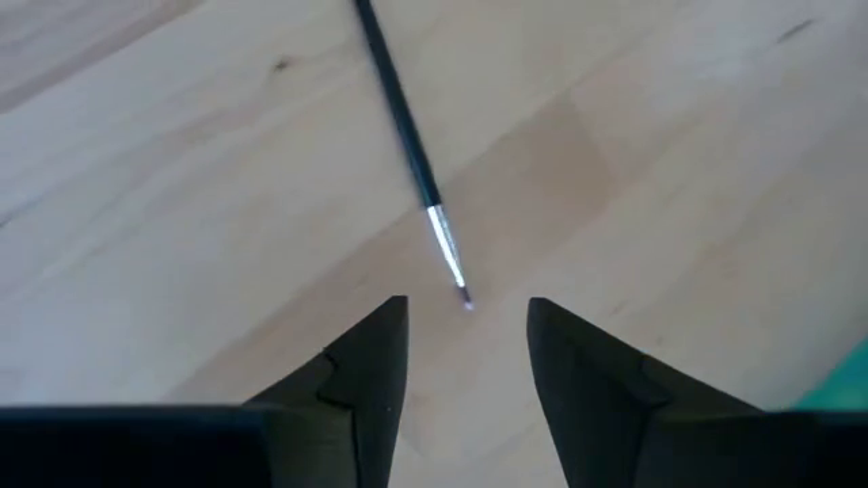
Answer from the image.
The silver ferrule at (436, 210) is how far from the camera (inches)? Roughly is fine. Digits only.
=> 6
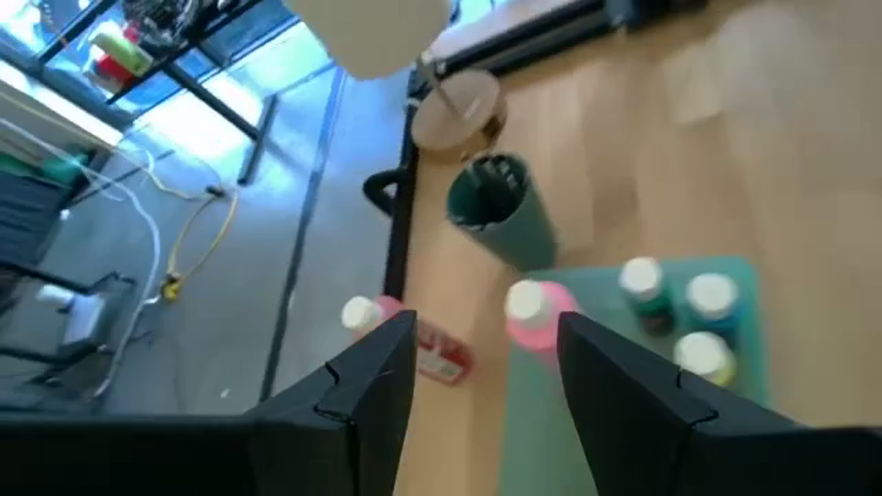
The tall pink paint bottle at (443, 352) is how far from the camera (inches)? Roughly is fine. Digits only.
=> 17
